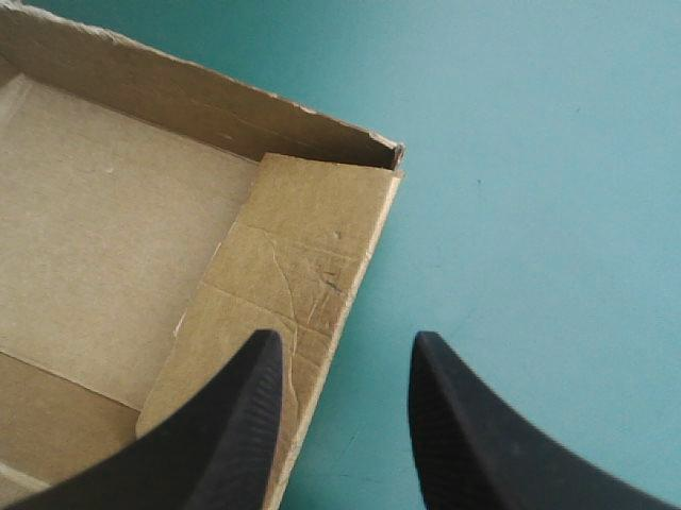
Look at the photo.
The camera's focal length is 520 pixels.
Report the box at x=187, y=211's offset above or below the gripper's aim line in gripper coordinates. Down: 4.2 centimetres
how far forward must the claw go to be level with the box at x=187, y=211 23.8 centimetres
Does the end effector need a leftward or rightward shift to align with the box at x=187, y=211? Left
